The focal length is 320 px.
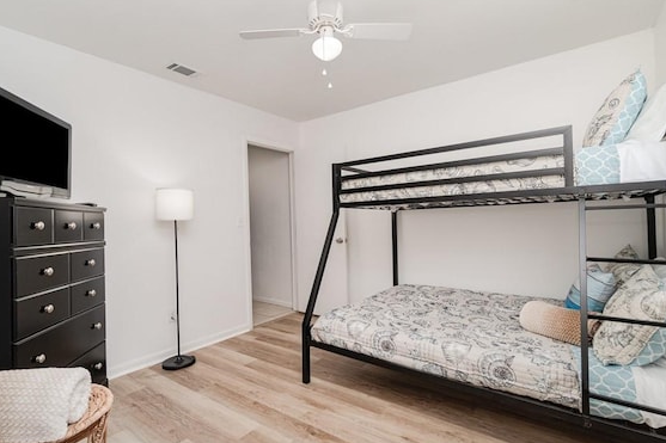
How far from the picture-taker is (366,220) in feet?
12.4

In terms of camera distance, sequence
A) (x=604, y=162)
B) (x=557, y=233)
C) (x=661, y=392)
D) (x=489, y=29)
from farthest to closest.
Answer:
(x=557, y=233) > (x=489, y=29) > (x=604, y=162) > (x=661, y=392)

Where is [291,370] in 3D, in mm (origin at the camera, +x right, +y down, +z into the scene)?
(-337, 1201, 2570)

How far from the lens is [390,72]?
9.53 ft

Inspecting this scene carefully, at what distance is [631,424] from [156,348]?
3220 mm

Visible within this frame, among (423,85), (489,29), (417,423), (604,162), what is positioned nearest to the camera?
(604,162)

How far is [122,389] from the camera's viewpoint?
2333 millimetres

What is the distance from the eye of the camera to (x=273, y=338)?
131 inches

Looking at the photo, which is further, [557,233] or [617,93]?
[557,233]

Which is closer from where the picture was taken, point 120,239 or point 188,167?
point 120,239

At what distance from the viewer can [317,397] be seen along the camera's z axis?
2183mm

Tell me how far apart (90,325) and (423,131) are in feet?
10.7

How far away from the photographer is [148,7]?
6.46ft

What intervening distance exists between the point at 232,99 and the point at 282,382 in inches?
111

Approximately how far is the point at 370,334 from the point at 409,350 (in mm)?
280

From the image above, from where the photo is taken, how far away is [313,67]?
109 inches

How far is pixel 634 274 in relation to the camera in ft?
5.78

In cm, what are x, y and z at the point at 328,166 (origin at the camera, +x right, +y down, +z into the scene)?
(-6, -69, 404)

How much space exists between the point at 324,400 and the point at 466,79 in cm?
305

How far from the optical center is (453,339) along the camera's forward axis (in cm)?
189

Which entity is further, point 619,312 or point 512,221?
point 512,221

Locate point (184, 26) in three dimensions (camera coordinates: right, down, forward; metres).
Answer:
(-1.00, -1.31, 2.16)

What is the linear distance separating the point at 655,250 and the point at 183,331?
384 centimetres
